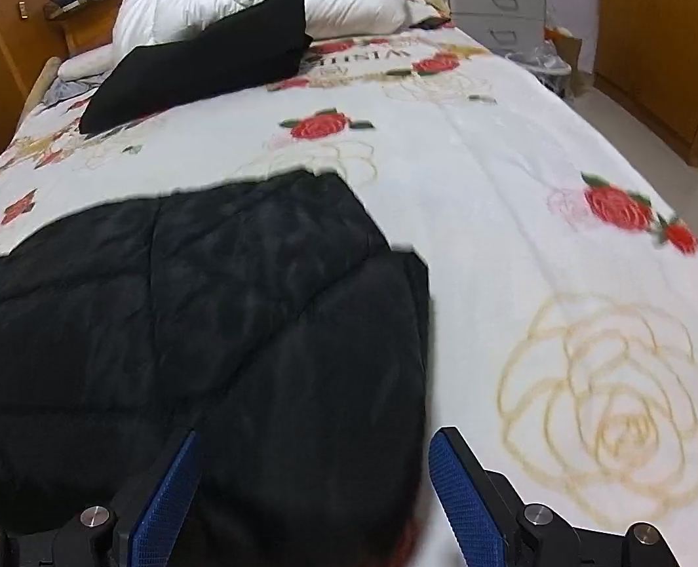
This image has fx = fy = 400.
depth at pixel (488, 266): 32.0 centimetres.
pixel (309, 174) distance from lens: 28.5 centimetres.
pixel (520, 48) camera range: 118.1 centimetres.
